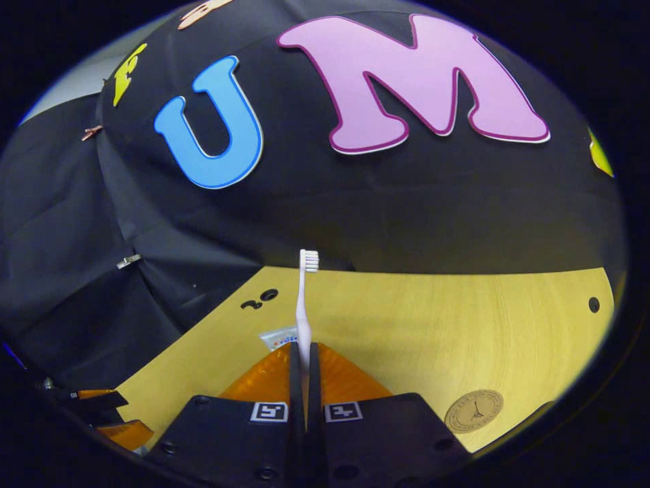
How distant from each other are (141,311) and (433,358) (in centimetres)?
99.5

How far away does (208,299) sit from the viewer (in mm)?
717

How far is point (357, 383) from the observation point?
0.083m

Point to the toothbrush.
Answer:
(304, 327)

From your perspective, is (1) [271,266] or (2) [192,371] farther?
(1) [271,266]

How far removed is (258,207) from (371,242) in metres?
0.265

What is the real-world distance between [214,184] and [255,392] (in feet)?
1.604

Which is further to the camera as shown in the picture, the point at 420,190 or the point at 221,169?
the point at 221,169

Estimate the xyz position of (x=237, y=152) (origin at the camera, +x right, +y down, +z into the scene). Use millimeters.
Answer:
(-167, -209, 369)

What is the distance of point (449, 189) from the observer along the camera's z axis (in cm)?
30.4

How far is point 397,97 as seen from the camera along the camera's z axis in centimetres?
23.0

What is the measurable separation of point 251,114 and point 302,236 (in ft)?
1.053

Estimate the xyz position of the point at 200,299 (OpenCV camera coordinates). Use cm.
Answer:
(-47.7, 24.4, 71.7)

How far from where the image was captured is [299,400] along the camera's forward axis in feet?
0.222

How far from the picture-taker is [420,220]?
14.40 inches

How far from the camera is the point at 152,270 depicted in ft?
2.183

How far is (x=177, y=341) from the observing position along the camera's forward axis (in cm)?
36.4

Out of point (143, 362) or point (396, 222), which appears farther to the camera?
point (143, 362)
